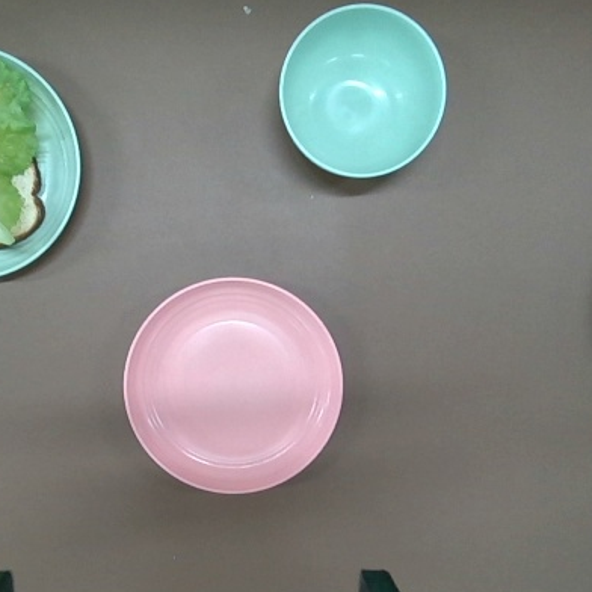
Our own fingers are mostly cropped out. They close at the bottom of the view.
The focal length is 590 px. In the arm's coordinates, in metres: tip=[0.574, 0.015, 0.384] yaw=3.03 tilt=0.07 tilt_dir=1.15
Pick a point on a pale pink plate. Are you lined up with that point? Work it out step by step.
Pale pink plate: pixel (233, 385)
Spot straight below the gripper: (223, 365)
Gap right in the image ≈ 0.009 m
Gap up in the image ≈ -0.019 m
Image right, in the arm's axes = (cos(yaw), sin(yaw)) = (cos(3.03), sin(3.03)) = (-0.994, 0.111)
Image up, in the arm's axes = (-sin(yaw), cos(yaw)) = (-0.111, -0.994)
Move = gap right × image right + gap up × image up = 0.009 × (-0.994, 0.111) + (-0.019) × (-0.111, -0.994) = (-0.007, 0.020) m
Goal = tip + move = (0.574, 0.015) + (-0.007, 0.020) = (0.567, 0.035) m
Distance to move = √((-0.007)² + 0.020²) = 0.021 m
Lined up (within 0.02 m)? 0.021 ≥ 0.02, so no
